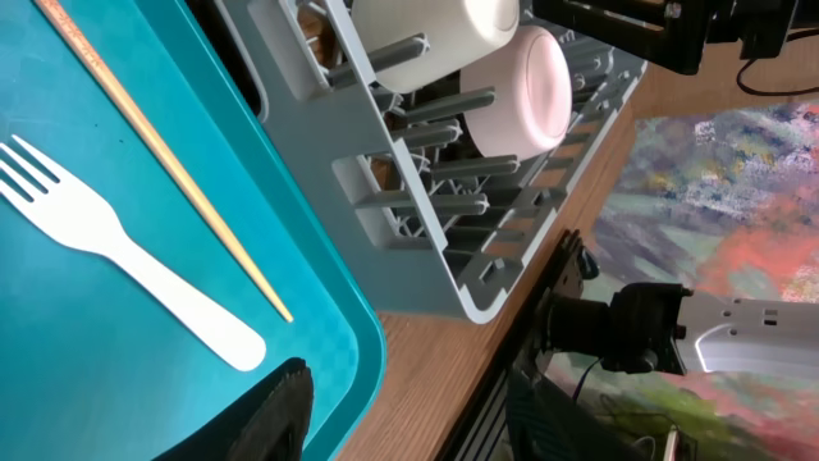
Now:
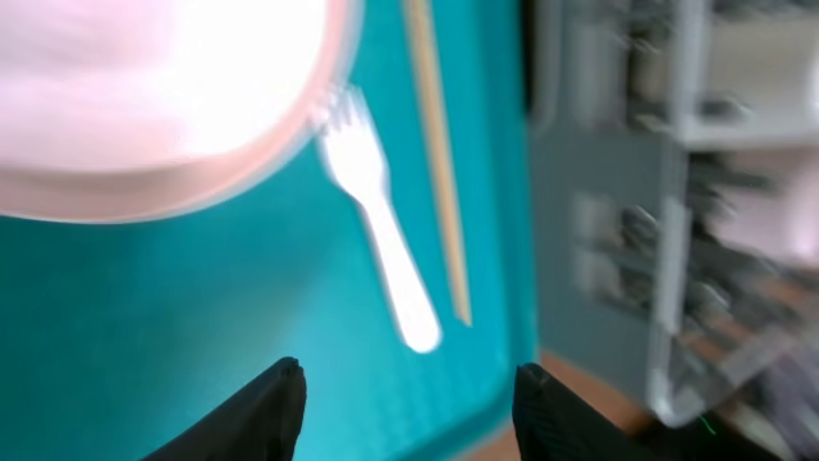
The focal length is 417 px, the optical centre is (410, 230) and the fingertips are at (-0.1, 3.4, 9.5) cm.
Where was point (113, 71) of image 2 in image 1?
out of view
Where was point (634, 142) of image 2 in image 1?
[343, 99]
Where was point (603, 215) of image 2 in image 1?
[355, 171]
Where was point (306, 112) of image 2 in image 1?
out of view
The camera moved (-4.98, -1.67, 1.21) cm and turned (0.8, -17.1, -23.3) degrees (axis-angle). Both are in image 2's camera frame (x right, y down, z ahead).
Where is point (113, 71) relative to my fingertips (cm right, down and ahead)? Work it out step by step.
In image 1: out of view, so can't triangulate
Estimated depth ≈ 15.3 cm
Right of the camera ≈ -11.1 cm
Down from the camera ≈ -6.0 cm
From the fingertips = (right, down, depth) - fingertips = (-11.1, -6.0, 15.3) - (-0.1, 3.4, 9.5) = (-11.0, -9.4, 5.8) cm
Between the fingers? no
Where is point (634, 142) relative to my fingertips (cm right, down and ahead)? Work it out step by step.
In image 1: (343, 99)
Lens distortion: small
Corrected for the turn = (343, 99) rotated by (-0.8, 17.1, 23.3) degrees = (522, 113)
Shift in x = 522 - 634 = -112 px
Pixels from centre = 522 - 410 = 112 px
Depth = (focal length * move right - pixels from centre * move ahead) / shift = (417 * (-4.98) - 112 * 1.21) / (-112) = (-2076.66 - 135.52) / (-112) = -2212.18 / (-112) = 19.8 cm
Right of the camera = (x - centre x) * depth / focal length = (634 - 410) * 19.8 / 417 = 10.6 cm
Down from the camera = (y - centre y) * depth / focal length = (142 - 230) * 19.8 / 417 = -4.2 cm
From the fingertips = (right, down, depth) - fingertips = (10.6, -4.2, 19.8) - (-0.1, 3.4, 9.5) = (10.7, -7.6, 10.3) cm
Between the fingers? no
